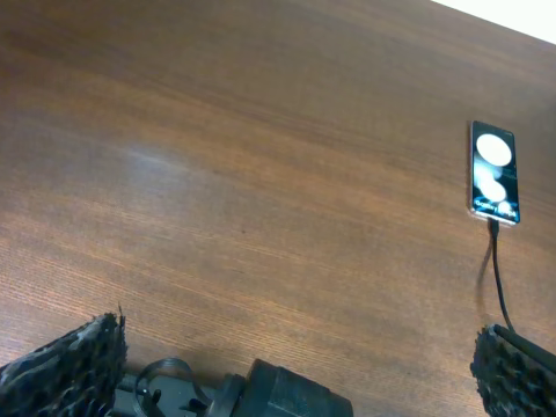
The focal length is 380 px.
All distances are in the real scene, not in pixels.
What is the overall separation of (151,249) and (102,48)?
11.86 inches

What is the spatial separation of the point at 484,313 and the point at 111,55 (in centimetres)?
57.6

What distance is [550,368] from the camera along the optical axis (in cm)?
6.8

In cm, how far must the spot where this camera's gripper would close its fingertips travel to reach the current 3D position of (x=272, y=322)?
30.4

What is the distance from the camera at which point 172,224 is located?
42.0 centimetres

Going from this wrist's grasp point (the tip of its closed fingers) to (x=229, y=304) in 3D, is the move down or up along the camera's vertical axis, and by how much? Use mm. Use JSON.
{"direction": "down", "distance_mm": 64}

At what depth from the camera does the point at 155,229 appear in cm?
41.5

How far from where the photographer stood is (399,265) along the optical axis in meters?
0.43

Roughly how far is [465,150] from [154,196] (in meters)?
0.43

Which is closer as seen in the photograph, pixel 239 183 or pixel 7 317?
pixel 7 317

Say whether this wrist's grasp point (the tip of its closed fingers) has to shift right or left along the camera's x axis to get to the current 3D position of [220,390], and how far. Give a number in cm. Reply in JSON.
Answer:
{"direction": "left", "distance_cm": 4.0}

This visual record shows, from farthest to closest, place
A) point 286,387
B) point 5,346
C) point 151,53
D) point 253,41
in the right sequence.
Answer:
point 253,41 > point 151,53 > point 5,346 > point 286,387

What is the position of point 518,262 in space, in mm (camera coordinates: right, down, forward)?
(310, 70, 459)

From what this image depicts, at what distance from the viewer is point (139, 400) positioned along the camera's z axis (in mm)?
330

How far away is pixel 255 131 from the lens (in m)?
0.49

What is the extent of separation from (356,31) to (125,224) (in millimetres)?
475

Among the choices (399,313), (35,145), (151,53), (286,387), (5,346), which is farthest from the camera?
(151,53)

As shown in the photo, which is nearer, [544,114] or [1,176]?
[1,176]

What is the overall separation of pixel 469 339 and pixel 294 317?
201 mm

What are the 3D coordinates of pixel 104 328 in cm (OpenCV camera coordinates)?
(-4.0, 2.8, 9.0)

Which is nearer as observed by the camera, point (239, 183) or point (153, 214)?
point (153, 214)

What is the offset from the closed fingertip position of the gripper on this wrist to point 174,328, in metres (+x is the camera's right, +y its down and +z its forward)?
(-0.106, 0.082, 0.277)

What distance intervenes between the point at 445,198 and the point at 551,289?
17.4 centimetres

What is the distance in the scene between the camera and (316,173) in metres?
0.48

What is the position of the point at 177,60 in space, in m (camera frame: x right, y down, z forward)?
(-0.137, -0.204, 0.530)

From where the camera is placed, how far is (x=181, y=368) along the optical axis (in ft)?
1.11

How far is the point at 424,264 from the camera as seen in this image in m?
0.44
